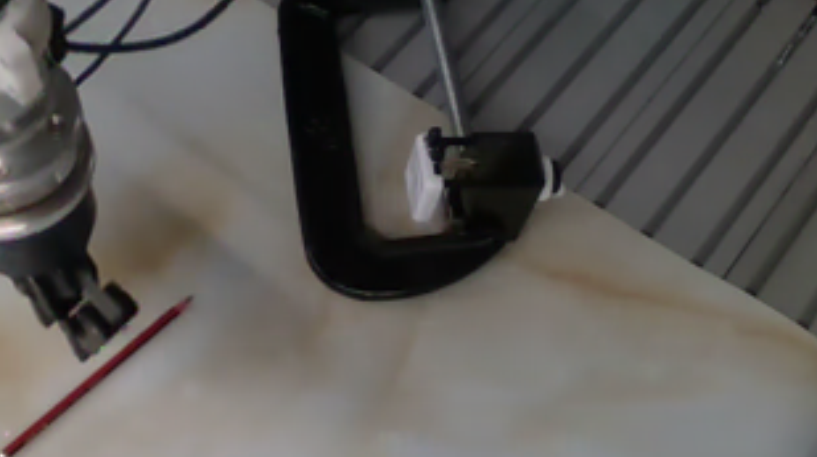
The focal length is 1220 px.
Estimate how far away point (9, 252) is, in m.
0.617
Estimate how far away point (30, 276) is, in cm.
65.9
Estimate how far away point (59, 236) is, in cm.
62.4
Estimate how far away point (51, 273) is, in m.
0.648
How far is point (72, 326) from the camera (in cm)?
70.0
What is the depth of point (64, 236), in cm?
62.7
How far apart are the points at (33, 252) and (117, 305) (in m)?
0.058
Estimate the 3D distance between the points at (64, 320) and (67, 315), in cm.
0.3
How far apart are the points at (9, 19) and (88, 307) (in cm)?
20.0
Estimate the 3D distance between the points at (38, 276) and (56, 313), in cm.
3.2
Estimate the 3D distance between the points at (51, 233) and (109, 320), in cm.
6.2
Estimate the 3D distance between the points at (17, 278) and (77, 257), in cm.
7.6
